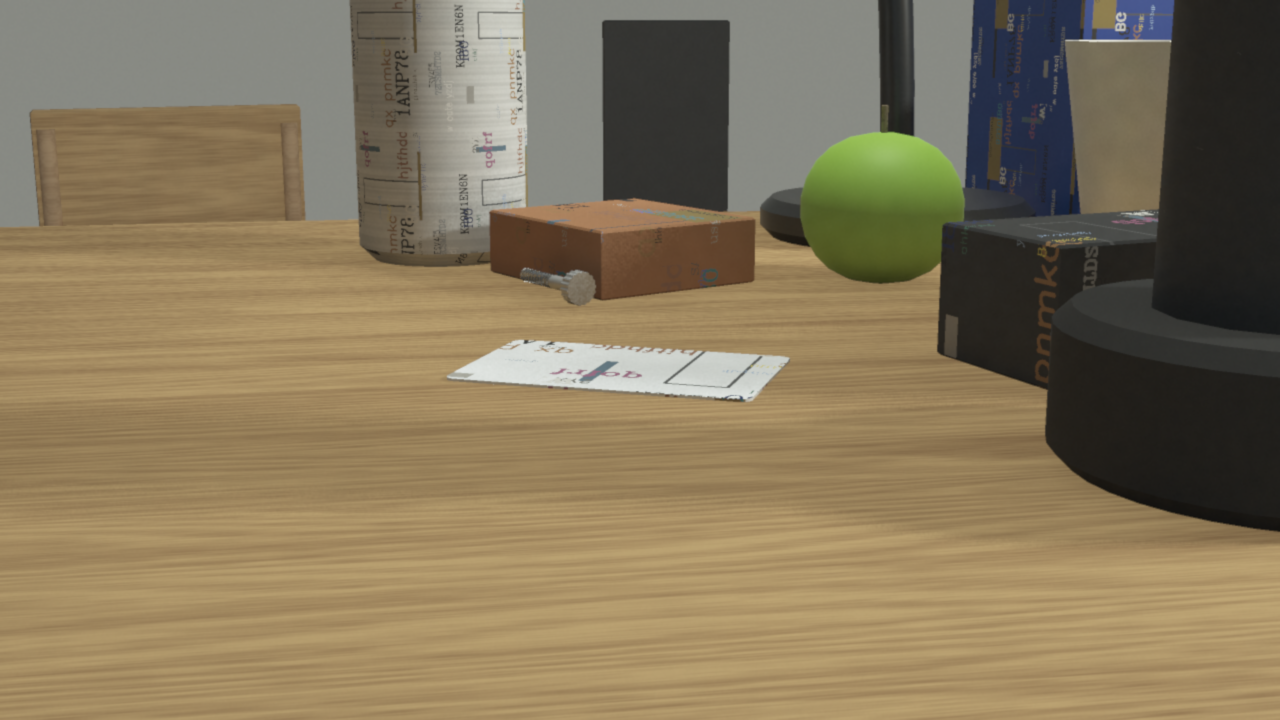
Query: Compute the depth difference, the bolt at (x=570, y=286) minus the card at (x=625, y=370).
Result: 9.8 centimetres
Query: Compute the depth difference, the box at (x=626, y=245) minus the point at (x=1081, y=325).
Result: 21.7 centimetres
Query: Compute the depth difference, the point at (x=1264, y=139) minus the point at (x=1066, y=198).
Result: -40.5 centimetres
